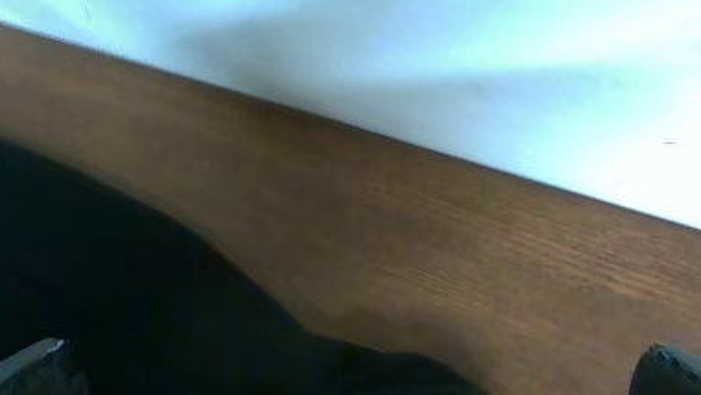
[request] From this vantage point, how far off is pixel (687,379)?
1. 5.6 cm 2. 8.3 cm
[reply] 2.
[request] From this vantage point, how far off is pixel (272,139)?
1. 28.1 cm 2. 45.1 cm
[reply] 1.
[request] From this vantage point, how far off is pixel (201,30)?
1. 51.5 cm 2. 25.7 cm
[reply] 2.
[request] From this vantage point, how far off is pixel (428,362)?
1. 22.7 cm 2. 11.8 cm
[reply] 1.
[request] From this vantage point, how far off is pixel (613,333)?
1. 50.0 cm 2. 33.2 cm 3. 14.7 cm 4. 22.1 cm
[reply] 4.
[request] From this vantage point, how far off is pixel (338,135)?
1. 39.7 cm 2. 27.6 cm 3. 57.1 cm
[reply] 2.
